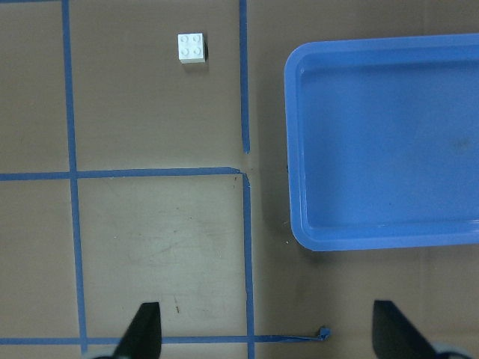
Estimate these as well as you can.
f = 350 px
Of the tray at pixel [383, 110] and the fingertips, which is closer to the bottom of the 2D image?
the fingertips
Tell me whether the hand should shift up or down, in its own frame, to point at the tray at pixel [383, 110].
up
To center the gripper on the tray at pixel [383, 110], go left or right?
right
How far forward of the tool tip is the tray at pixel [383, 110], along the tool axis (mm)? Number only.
321
